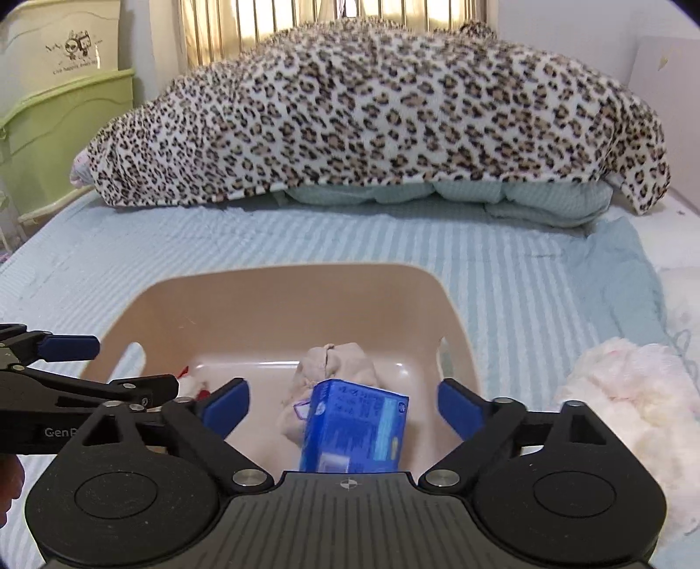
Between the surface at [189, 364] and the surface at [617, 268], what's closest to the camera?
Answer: The surface at [189, 364]
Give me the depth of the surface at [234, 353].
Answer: 34.9cm
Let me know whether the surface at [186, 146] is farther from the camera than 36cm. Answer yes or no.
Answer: Yes
